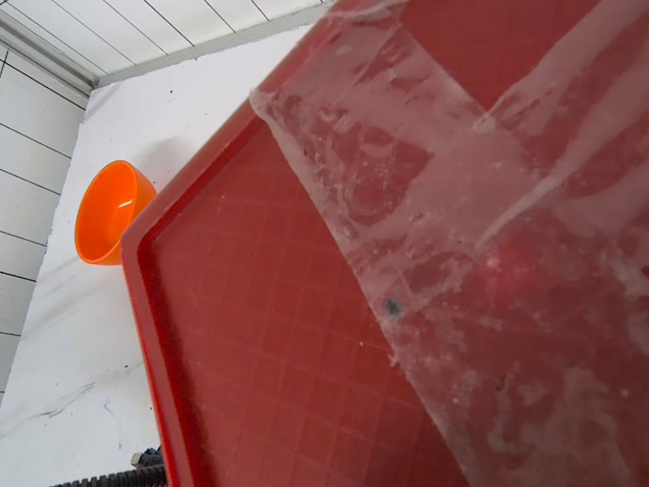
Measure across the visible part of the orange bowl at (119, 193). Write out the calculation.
True size ≈ 11.0 cm
Opposite edges: (84, 260), (134, 167)
Size in the image = √((134 − 84)² + (260 − 167)²) = 106 px
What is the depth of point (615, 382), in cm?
8.5
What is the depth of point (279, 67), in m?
0.154
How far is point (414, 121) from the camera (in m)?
0.123
